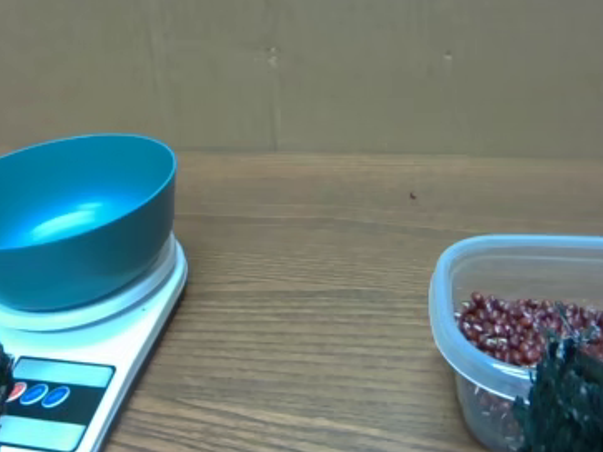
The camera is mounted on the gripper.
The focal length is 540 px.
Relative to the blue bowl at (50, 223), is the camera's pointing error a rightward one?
yes

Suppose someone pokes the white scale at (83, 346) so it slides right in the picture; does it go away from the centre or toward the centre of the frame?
toward the centre

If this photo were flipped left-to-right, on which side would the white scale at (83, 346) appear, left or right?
right

